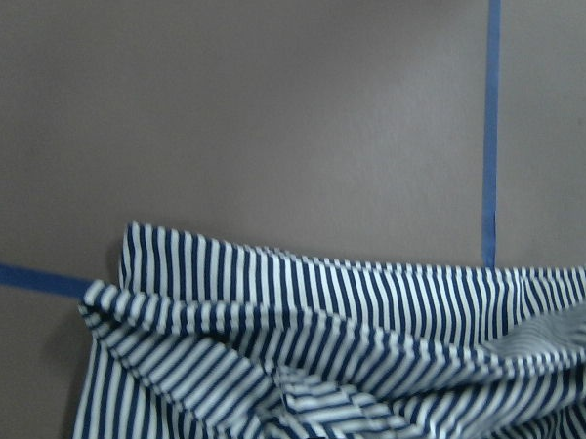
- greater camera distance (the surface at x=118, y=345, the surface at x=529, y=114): The surface at x=529, y=114
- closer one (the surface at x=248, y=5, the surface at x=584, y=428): The surface at x=584, y=428
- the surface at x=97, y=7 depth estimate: 0.268 m
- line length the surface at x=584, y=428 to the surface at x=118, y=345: 0.246 m
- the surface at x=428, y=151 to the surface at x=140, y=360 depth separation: 0.081 m
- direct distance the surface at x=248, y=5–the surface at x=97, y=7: 0.091 m
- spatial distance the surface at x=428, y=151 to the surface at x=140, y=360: 0.208 m
